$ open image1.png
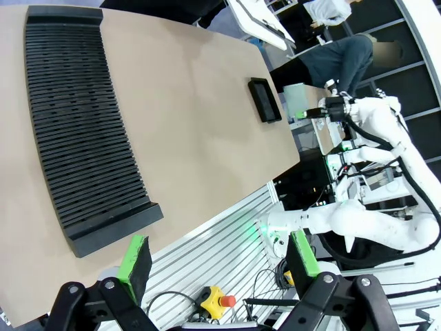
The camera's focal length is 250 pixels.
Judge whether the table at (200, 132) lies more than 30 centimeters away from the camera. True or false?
True.
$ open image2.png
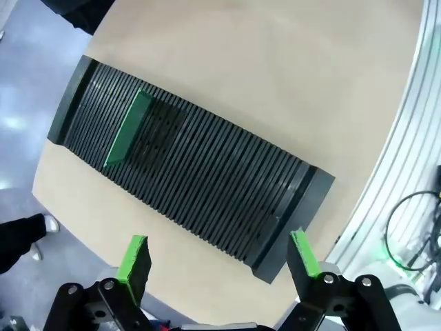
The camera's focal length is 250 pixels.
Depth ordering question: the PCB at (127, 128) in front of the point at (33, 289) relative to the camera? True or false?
True.
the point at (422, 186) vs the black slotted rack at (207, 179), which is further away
point at (422, 186)
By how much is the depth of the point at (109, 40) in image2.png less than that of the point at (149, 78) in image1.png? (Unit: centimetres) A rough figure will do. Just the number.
14
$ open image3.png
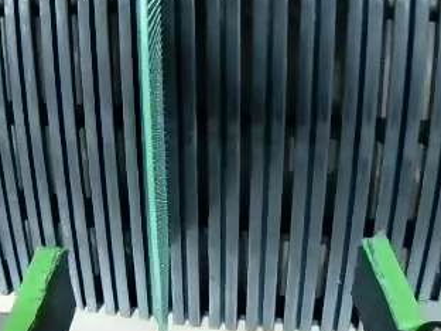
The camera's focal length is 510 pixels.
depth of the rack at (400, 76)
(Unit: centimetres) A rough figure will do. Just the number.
17
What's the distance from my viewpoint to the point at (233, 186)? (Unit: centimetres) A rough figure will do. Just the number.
19
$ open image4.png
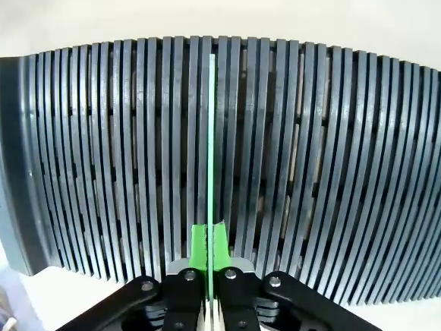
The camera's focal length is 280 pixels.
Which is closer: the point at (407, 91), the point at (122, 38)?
point at (407, 91)
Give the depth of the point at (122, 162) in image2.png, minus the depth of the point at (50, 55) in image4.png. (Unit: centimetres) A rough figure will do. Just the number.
25
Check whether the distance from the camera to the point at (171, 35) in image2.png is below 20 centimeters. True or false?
False.
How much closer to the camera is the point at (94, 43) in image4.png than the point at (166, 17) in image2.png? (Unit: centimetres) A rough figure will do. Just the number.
26
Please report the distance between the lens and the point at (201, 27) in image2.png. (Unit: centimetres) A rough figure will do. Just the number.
39
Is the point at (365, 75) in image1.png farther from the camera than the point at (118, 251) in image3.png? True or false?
True.
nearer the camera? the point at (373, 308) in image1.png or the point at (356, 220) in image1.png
point at (373, 308) in image1.png
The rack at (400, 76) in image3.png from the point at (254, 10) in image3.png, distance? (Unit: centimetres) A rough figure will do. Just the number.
5
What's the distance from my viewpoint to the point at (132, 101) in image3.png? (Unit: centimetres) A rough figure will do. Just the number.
18
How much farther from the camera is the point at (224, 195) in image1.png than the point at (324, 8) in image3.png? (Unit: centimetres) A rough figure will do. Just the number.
51
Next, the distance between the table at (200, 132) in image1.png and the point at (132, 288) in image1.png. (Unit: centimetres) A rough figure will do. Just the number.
58
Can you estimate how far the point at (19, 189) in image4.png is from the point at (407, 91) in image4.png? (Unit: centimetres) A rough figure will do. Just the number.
28
